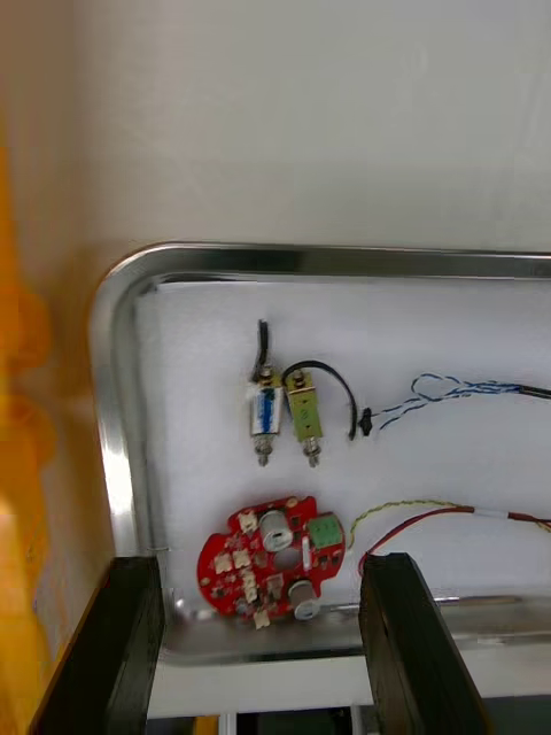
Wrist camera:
[request] Is the shiny metal tray seen at (113, 357) out past 0.3 m from the camera? (yes/no)
[reply] No
[request] hey which is further back, the surface at (501, 569) or the surface at (48, 314)
[reply] The surface at (501, 569)
[request] Where along the depth axis is the surface at (140, 168), counting from the camera? I need it in metres. Roughly is fine.
[reply] 0.19 m
[request] Distance of the surface at (462, 541) from the lens? I need it in metres. Roughly is fine.
[reply] 0.29 m
[request] What's the straight distance from the shiny metal tray seen at (113, 357) over to the surface at (201, 598)? I need it in metres. Roughly is fine.
[reply] 0.18 m
[request] depth of the surface at (253, 303)
I need it in metres. Roughly is fine.
[reply] 0.21 m
[request] Okay, the surface at (201, 598) versus the surface at (111, 248): which one's closer to the camera?
[reply] The surface at (111, 248)
